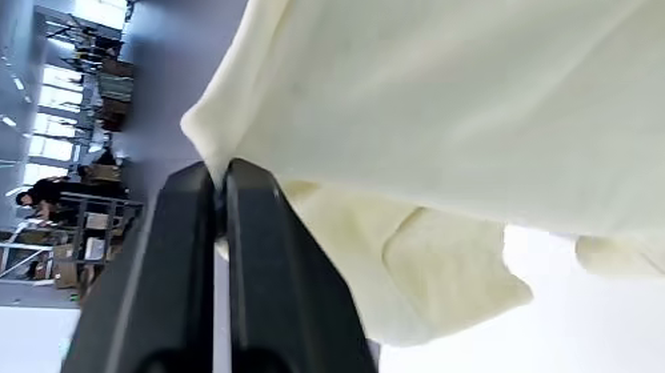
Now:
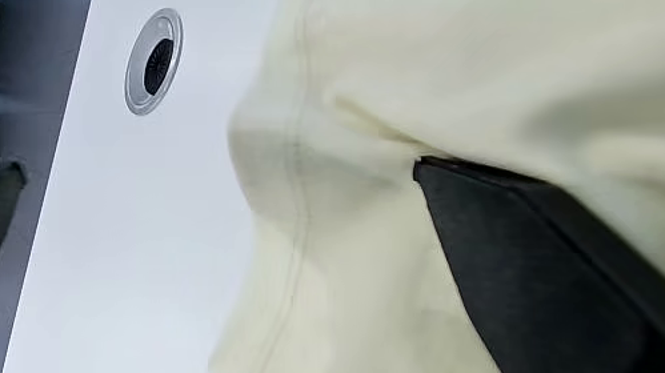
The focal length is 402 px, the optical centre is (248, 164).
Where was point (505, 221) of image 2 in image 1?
on the gripper
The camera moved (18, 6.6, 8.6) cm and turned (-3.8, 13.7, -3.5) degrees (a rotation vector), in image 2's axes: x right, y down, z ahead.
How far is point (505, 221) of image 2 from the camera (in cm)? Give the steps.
Same point in image 1: it moves with the camera, so can't triangulate
Depth by eye ≈ 6.2 cm
